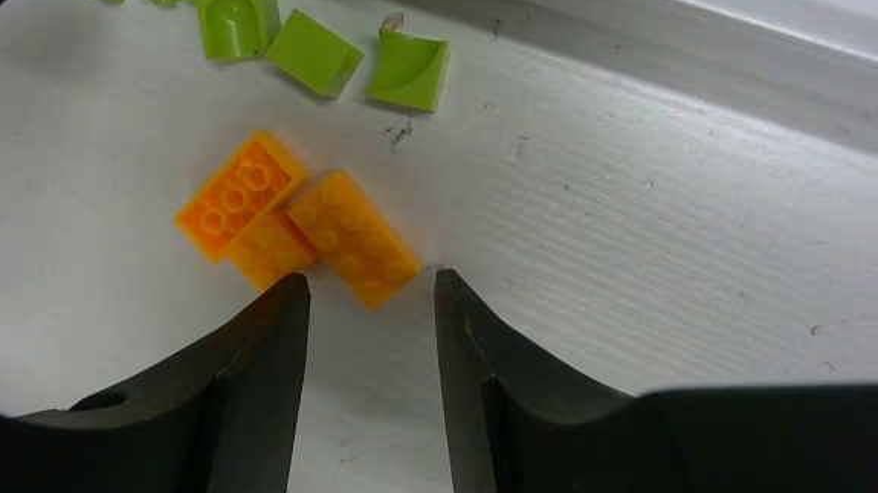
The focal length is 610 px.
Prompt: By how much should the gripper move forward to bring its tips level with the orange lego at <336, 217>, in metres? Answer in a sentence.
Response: Projected onto the approach axis, the distance from the fingertips to the orange lego at <336, 217> comes to 0.011 m.

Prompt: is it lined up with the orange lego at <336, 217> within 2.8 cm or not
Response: yes

